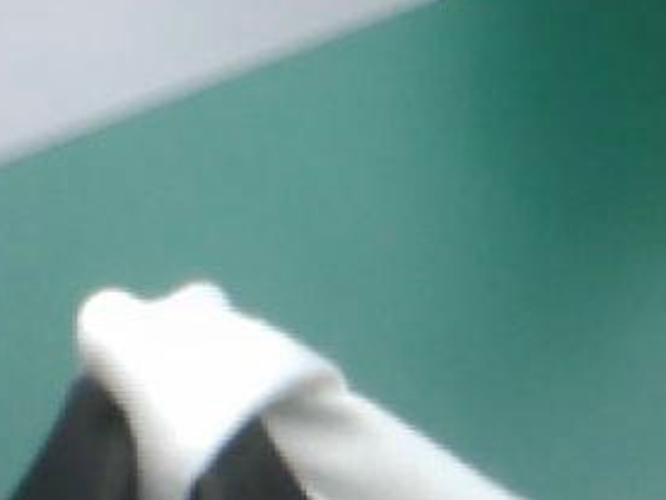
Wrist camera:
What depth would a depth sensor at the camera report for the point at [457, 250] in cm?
73
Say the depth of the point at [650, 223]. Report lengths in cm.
76
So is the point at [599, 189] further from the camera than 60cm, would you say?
Yes
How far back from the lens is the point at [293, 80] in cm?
81
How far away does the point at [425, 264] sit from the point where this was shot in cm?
72
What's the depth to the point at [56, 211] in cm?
72
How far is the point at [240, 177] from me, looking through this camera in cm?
75
